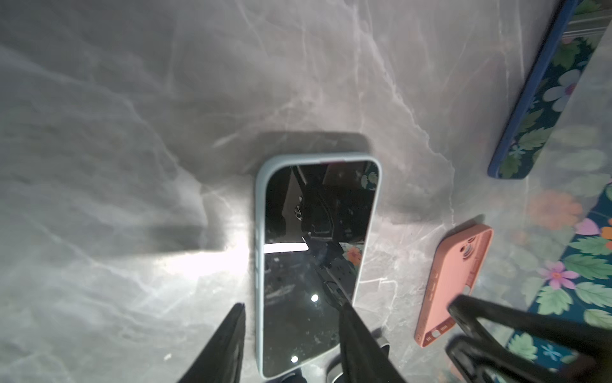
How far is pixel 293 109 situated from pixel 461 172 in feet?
0.55

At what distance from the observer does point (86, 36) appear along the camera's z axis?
0.07 m

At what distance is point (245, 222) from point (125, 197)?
5.2 centimetres

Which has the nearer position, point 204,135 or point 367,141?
point 204,135

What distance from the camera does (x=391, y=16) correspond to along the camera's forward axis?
107 mm

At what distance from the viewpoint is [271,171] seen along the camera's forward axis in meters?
0.10

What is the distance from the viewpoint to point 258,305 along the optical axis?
0.421ft

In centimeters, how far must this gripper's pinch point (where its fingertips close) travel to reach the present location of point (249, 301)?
5.0

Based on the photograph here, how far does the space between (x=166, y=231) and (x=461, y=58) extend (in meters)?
0.20

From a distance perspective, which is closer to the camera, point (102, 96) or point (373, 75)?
point (102, 96)

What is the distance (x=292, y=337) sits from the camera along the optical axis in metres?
0.15

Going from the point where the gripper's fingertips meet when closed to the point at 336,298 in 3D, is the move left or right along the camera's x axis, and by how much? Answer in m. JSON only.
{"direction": "right", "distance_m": 0.032}

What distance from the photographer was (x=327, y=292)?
0.15m

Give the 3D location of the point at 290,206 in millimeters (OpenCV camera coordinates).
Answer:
(-2, 6, 109)

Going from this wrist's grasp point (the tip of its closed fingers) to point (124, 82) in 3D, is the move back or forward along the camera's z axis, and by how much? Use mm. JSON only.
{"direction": "back", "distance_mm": 20}

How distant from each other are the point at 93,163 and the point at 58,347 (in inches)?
3.24

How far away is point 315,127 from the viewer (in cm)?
11.1

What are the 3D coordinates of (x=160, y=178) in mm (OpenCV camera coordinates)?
(-55, -6, 88)

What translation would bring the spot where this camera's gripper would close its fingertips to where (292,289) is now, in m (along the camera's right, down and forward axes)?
(0.000, 0.005, 0.039)

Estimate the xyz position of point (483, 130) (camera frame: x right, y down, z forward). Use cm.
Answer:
(15.7, -4.9, 17.5)

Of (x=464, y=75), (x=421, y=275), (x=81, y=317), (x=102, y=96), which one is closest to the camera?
(x=102, y=96)

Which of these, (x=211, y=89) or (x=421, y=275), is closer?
(x=211, y=89)

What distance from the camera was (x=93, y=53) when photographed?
0.07 metres

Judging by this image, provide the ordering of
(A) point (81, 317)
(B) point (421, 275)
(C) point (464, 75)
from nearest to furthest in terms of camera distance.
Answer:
1. (A) point (81, 317)
2. (C) point (464, 75)
3. (B) point (421, 275)

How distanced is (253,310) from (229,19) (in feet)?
0.47

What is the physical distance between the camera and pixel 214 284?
11.7 cm

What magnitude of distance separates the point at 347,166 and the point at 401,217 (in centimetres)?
8.5
